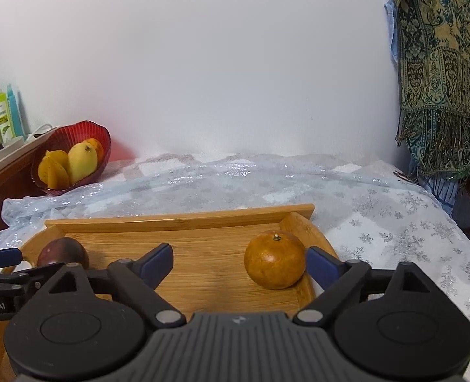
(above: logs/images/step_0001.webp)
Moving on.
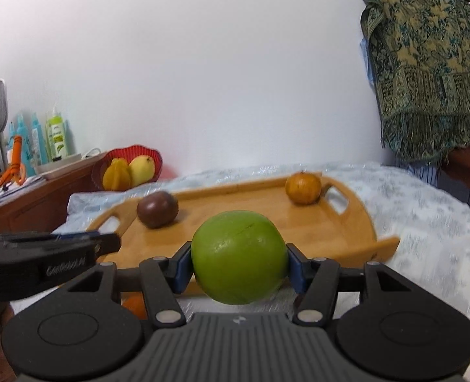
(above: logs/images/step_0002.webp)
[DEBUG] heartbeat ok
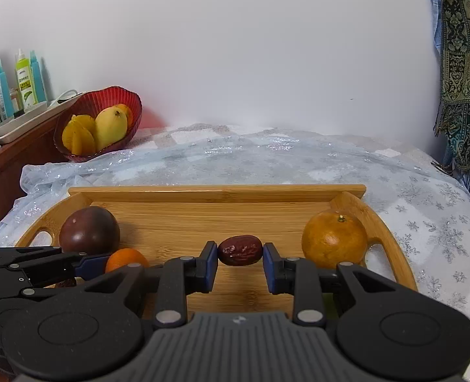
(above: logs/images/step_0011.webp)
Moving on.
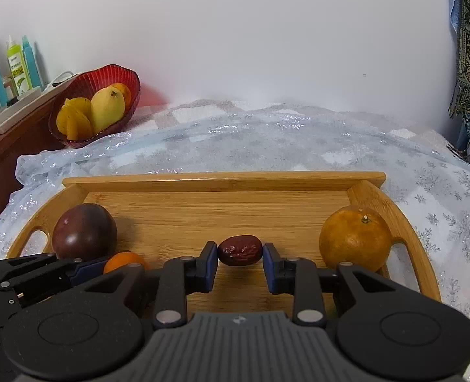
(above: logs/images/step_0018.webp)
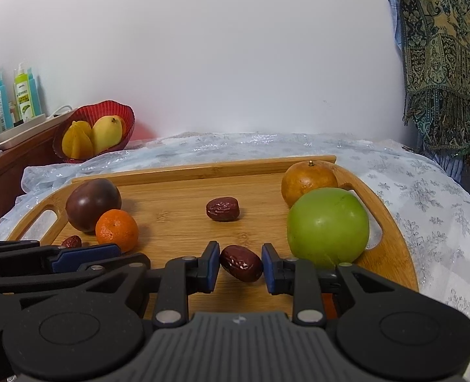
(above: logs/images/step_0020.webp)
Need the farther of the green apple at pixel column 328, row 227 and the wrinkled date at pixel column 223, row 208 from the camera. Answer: wrinkled date
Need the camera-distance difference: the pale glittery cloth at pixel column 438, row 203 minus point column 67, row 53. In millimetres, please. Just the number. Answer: -300
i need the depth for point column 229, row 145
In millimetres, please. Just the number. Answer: 457
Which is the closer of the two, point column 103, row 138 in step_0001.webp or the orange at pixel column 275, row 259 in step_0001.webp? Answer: orange at pixel column 275, row 259 in step_0001.webp
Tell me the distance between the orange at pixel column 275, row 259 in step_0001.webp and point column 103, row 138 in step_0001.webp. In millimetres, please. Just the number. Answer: 499
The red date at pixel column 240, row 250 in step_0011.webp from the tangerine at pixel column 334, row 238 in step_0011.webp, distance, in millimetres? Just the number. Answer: 74
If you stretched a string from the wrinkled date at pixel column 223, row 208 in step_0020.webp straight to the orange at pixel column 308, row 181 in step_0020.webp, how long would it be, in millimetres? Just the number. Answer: 81
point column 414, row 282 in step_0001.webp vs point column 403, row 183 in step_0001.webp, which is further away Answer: point column 403, row 183 in step_0001.webp
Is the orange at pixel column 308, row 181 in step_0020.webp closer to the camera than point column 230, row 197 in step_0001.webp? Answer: yes
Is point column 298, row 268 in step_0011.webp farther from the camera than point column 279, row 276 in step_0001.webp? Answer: no
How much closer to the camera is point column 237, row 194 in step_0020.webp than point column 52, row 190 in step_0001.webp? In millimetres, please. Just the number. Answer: 137
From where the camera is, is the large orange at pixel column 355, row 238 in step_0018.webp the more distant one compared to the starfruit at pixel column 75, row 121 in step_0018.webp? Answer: no
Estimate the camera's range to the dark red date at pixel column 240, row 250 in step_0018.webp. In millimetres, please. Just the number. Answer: 136
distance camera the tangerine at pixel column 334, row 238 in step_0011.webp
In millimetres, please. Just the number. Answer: 164
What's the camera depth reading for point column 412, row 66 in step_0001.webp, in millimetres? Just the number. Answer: 391
